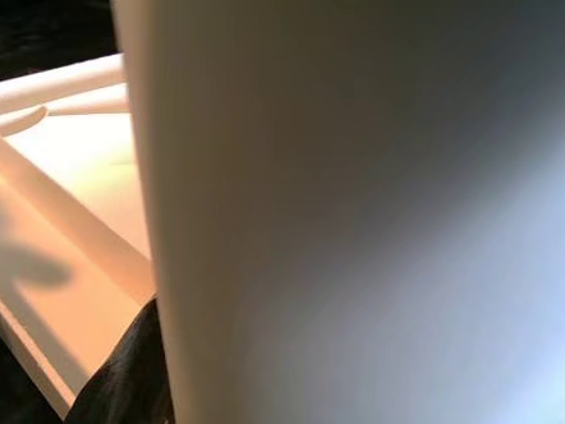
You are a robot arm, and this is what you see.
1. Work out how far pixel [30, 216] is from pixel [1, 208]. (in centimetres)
1.6 centimetres
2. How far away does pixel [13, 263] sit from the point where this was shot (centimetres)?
20.3 centimetres
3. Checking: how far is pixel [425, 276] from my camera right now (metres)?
0.052 metres
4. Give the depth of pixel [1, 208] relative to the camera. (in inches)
9.4 inches
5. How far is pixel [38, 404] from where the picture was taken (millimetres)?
152 millimetres
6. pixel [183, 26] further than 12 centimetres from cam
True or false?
False
